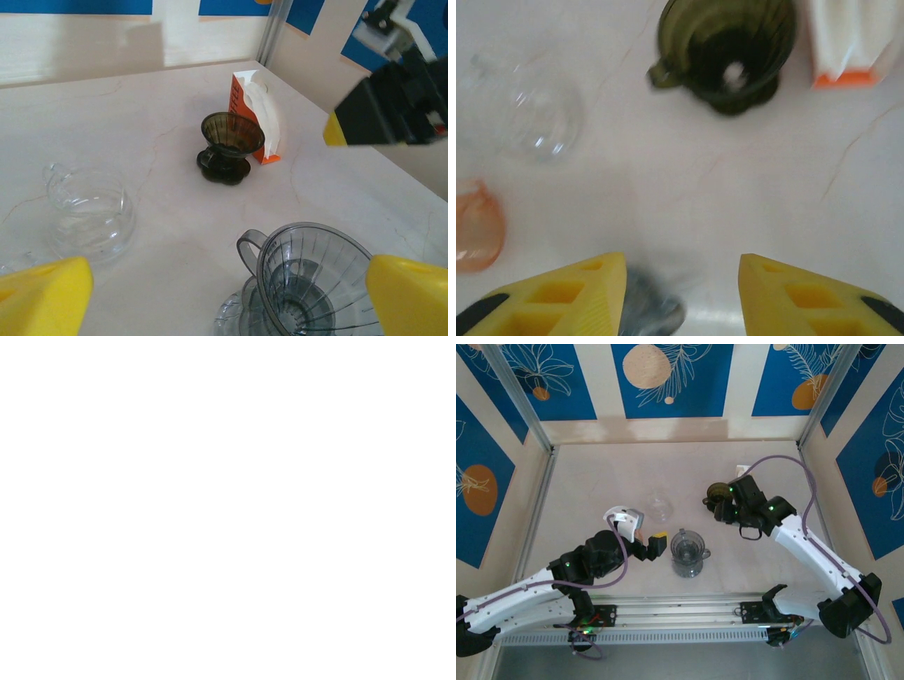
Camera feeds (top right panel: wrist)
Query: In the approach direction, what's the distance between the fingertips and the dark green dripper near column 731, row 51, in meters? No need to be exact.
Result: Roughly 0.22 m.
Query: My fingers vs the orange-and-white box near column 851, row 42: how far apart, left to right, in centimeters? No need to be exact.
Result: Just about 13 cm to the right.
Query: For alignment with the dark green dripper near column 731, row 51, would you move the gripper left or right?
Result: I'd say right.
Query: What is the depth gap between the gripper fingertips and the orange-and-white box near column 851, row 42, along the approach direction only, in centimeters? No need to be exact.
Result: It's 16 cm.
